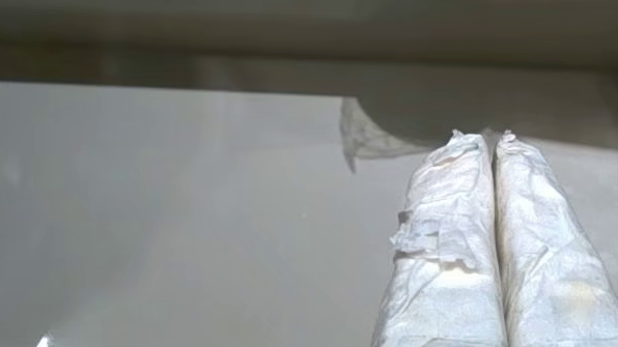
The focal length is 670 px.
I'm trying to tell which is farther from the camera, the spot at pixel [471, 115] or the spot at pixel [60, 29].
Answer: The spot at pixel [60, 29].
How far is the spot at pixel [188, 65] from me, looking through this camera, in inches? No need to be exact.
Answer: ~20 inches.
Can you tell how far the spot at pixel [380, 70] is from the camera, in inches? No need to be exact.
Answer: ~18 inches.
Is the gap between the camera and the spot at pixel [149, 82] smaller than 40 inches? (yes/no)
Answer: Yes.
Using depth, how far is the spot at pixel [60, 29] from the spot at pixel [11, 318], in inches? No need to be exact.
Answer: ~8 inches.
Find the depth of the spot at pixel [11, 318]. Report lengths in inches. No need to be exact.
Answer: ~18 inches.
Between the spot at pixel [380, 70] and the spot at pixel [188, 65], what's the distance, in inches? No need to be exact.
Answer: ~5 inches.
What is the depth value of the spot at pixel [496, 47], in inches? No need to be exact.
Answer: ~17 inches.
